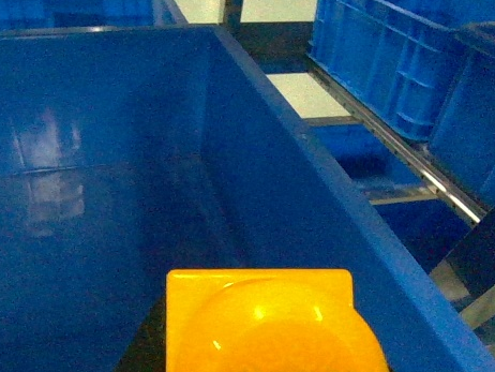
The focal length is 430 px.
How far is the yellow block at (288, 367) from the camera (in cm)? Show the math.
True span: about 3.3 cm
Endpoints: (166, 367), (388, 367)
Span in the image = 388 - 166 = 222 px
Depth = focal length * true span / span in the image = 430 * 3.3 / 222 = 6.4 cm
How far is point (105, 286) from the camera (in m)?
0.42
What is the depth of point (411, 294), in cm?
20.4
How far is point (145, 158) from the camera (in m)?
0.57
